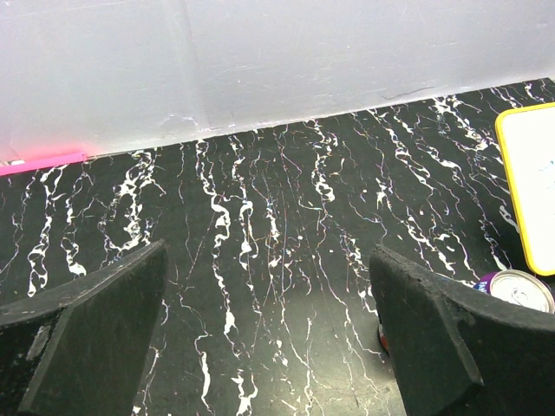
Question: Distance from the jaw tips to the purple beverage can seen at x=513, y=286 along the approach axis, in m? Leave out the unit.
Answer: 0.069

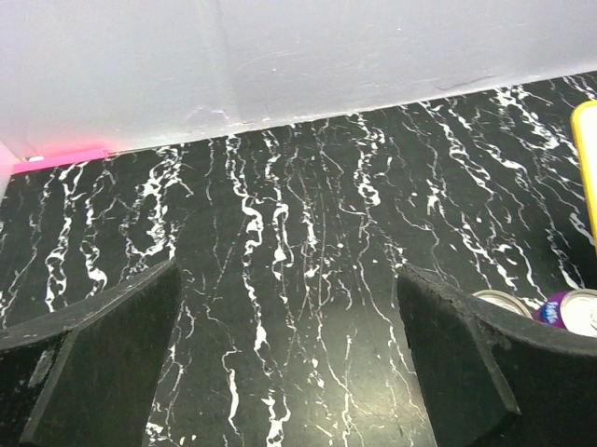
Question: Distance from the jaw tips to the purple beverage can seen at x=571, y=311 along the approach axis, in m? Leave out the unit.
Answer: 0.056

